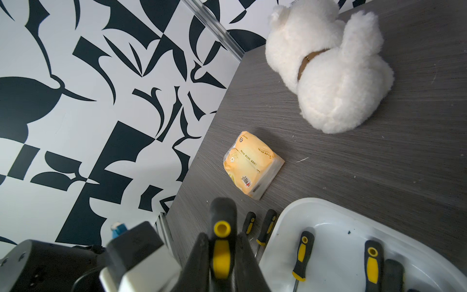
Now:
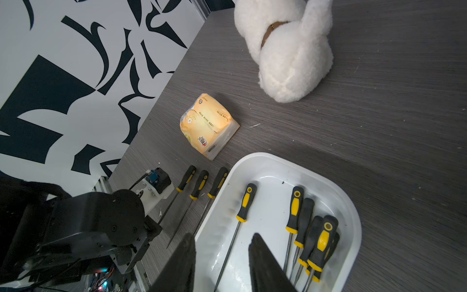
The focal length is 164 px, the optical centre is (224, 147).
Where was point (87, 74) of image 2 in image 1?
[149, 128]
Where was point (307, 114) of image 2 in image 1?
[369, 142]
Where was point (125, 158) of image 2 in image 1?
[179, 195]
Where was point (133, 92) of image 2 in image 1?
[183, 135]
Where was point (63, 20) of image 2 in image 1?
[133, 92]
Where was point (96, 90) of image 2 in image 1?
[155, 139]
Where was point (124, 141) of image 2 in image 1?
[178, 179]
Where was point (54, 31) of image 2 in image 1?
[128, 101]
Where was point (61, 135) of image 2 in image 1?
[131, 179]
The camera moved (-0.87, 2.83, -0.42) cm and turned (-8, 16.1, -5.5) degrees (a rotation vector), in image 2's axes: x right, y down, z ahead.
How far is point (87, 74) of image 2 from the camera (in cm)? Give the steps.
Same point in image 1: (149, 128)
Lens distortion: small, but non-square pixels can throw off triangulation
Depth by eye ≈ 50.4 cm
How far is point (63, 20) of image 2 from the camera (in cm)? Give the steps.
Same point in image 1: (133, 92)
Lens distortion: small, but non-square pixels can throw off triangulation
Depth by eye ≈ 43.4 cm
